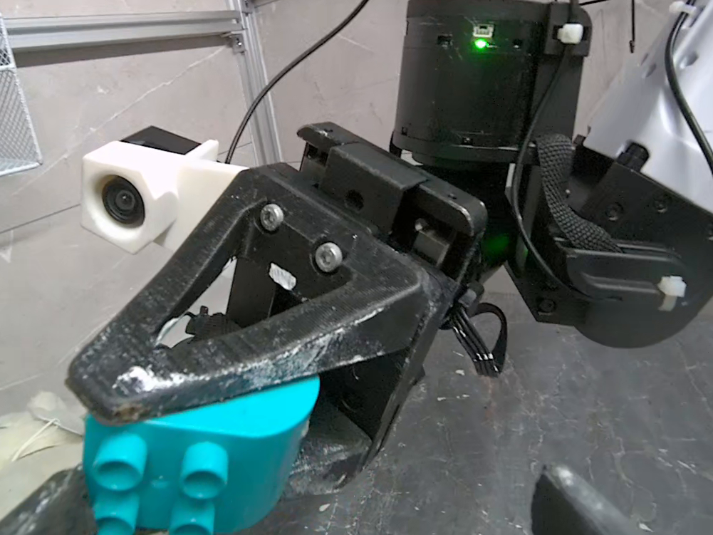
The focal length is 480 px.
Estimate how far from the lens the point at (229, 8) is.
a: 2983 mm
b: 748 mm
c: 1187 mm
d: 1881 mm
b
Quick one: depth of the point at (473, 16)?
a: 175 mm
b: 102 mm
a
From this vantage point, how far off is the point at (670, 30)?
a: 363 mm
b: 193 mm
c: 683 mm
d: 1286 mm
b
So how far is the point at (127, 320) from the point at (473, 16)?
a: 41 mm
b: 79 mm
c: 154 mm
c
